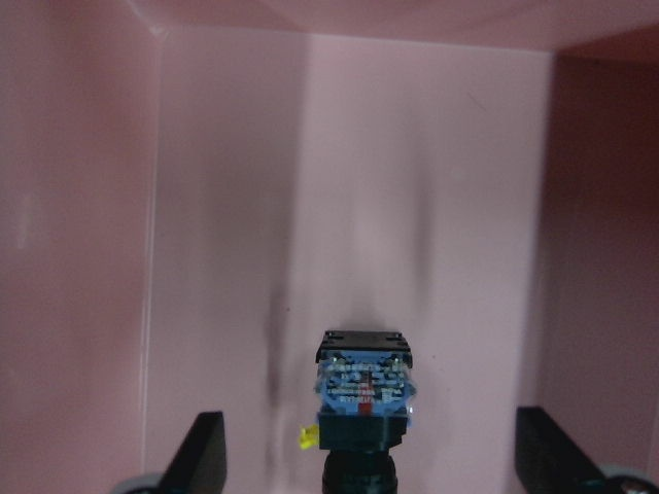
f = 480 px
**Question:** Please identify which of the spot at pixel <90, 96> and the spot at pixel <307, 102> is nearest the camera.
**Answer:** spot at pixel <90, 96>

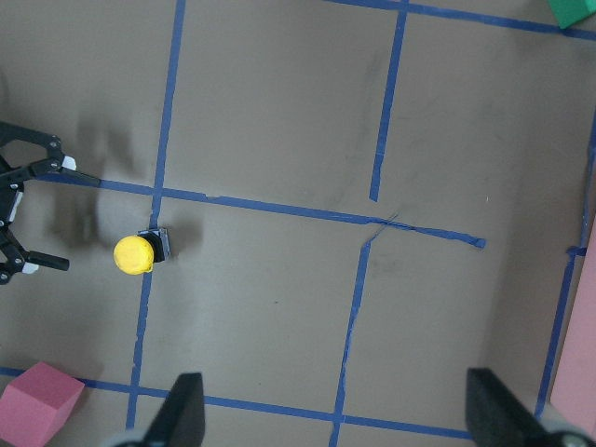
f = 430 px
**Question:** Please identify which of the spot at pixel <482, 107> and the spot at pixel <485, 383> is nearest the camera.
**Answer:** spot at pixel <485, 383>

